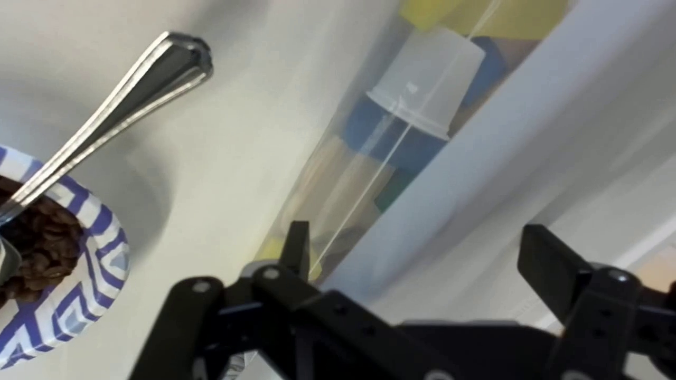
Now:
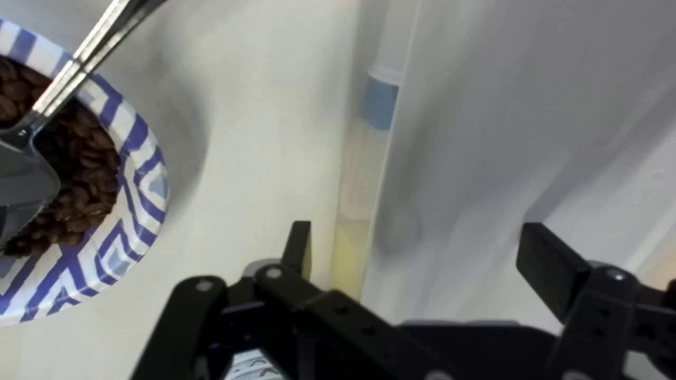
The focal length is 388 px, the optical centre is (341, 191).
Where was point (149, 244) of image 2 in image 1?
[106, 307]
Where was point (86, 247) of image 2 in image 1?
[43, 304]
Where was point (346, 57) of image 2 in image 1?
[311, 134]
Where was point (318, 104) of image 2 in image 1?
[282, 173]
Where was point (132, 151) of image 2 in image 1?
[96, 235]
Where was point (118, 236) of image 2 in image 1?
[77, 298]
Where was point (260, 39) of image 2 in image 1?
[229, 122]
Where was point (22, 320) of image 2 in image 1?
out of view
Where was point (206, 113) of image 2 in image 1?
[172, 183]
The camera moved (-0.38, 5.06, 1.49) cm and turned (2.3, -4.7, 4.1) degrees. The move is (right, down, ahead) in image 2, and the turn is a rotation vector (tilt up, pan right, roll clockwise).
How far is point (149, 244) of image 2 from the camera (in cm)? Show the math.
Same point in image 1: (106, 307)
Lens distortion: small
With the camera's turn undone = (106, 307) rotated by (-2.3, 4.7, -4.1) degrees = (154, 334)
Shift in y = 334 − 244 = 90 px
Pixels from centre = 334 − 191 = 143 px
Depth = (focal length × move down − pixels from centre × move ahead) / shift = (388 × 5.06 − 143 × 1.49) / 90 = (1963.28 − 213.07) / 90 = 1750.21 / 90 = 19.4 cm
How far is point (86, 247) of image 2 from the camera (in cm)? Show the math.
Same point in image 1: (43, 304)
Lens distortion: small
With the camera's turn undone = (43, 304) rotated by (-2.3, 4.7, -4.1) degrees = (96, 333)
Shift in y = 333 − 247 = 86 px
Pixels from centre = 333 − 191 = 142 px
Depth = (focal length × move down − pixels from centre × move ahead) / shift = (388 × 5.06 − 142 × 1.49) / 86 = (1963.28 − 211.58) / 86 = 1751.7 / 86 = 20.4 cm
